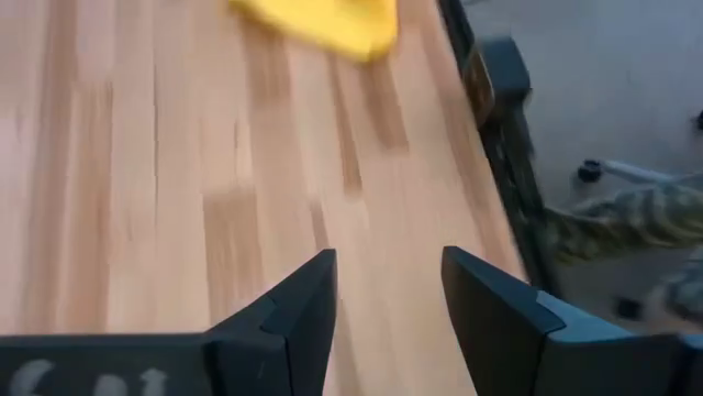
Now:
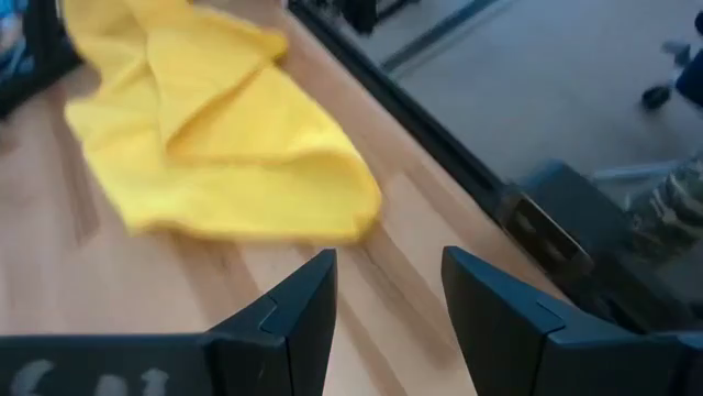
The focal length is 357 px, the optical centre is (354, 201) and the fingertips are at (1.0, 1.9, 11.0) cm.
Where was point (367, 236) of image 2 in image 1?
[374, 62]
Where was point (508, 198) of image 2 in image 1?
[472, 54]
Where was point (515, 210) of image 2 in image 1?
[472, 65]
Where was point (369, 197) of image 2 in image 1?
[388, 28]
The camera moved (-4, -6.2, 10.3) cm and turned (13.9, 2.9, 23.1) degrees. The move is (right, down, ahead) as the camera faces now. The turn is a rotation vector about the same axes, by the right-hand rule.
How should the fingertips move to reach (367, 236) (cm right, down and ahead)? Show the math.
Same point in image 1: (374, 62)
Lens distortion: small
Without the rotation = (374, 62) rotated by (-13.9, -2.9, -23.1) degrees = (319, 159)
Disparity in y = 159 − 236 = -77 px
Pixels from centre = 159 − 201 = -42 px
Depth = (focal length × move down − pixels from centre × move ahead) ÷ disparity = (357 × (-6.2) − (-42) × 10.3) ÷ (-77) = (-2213.4 − (-432.6)) ÷ (-77) = -1780.8 ÷ (-77) = 23.1 cm
Right of the camera = (x − centre x) × depth ÷ focal length = (367 − 354) × 23.1 ÷ 357 = 0.8 cm
Down from the camera = (y − centre y) × depth ÷ focal length = (236 − 201) × 23.1 ÷ 357 = 2.3 cm
From the fingertips = (right, down, depth) − fingertips = (0.8, 2.3, 23.1) − (1.0, 1.9, 11.0) = (-0.2, 0.4, 12.1) cm
Between the fingers? no
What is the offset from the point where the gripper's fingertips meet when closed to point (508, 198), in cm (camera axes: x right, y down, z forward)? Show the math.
Same point in image 1: (472, 54)
Lens distortion: small
Without the rotation = (472, 54) rotated by (-13.9, -2.9, -23.1) degrees = (400, 120)
Disparity in x = 400 − 508 = -108 px
Pixels from centre = 400 − 354 = 46 px
Depth = (focal length × move right − pixels from centre × move ahead) ÷ disparity = (357 × (-4) − 46 × 10.3) ÷ (-108) = (-1428 − 473.8) ÷ (-108) = -1901.8 ÷ (-108) = 17.6 cm
Right of the camera = (x − centre x) × depth ÷ focal length = (508 − 354) × 17.6 ÷ 357 = 7.6 cm
Down from the camera = (y − centre y) × depth ÷ focal length = (198 − 201) × 17.6 ÷ 357 = -0.1 cm
From the fingertips = (right, down, depth) − fingertips = (7.6, -0.1, 17.6) − (1.0, 1.9, 11.0) = (6.6, -2.0, 6.6) cm
Between the fingers? no
